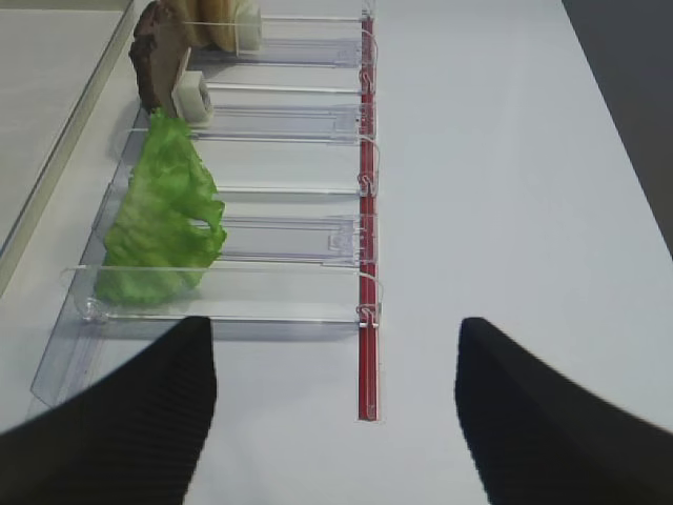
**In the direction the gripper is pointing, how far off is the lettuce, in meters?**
0.169 m

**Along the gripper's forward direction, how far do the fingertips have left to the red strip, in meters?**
0.242 m

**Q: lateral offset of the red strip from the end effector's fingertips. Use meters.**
0.022 m to the right

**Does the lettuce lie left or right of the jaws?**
left

